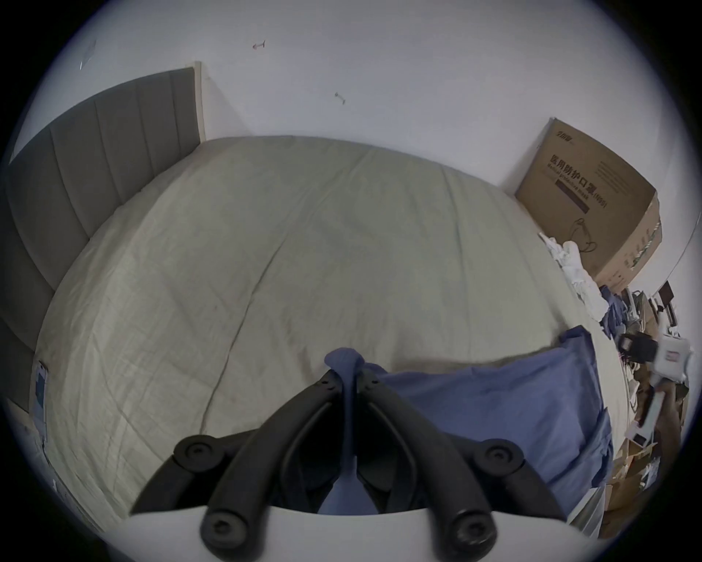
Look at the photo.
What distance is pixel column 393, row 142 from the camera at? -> Roughly 70.1 cm.
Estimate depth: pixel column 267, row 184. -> Roughly 38.4 cm.
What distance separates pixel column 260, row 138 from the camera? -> Roughly 61.8 cm.
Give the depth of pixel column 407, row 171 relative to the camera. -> Roughly 55.3 cm.
